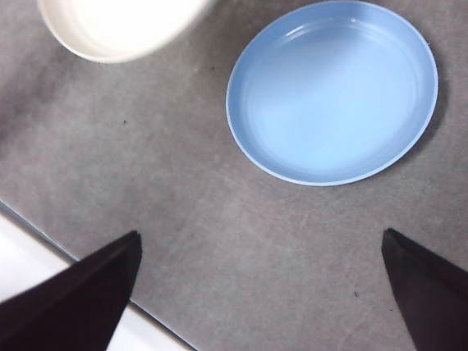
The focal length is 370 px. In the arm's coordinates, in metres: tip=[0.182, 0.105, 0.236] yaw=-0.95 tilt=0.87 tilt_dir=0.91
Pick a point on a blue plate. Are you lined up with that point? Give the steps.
Blue plate: pixel (332, 92)
Spot straight below the gripper: (343, 296)
Gap right in the picture ≈ 0.008 m (measured in the arm's xy plane; from this camera angle, the point appears left of the landing spot)
Gap up in the picture ≈ 0.191 m
Picture right, in the arm's axes = (cos(yaw), sin(yaw)) = (cos(-0.95), sin(-0.95)) = (0.582, -0.813)
Picture up, in the arm's axes = (-sin(yaw), cos(yaw)) = (0.813, 0.582)
Move = gap right × picture right + gap up × picture up = 0.008 × (0.582, -0.813) + 0.191 × (0.813, 0.582) = (0.160, 0.105) m
Target = tip + move = (0.182, 0.105) + (0.160, 0.105) = (0.342, 0.210) m
Length of the move = √(0.160² + 0.105²) = 0.191 m
Lined up (within 0.02 m)? 0.191 ≥ 0.02, so no
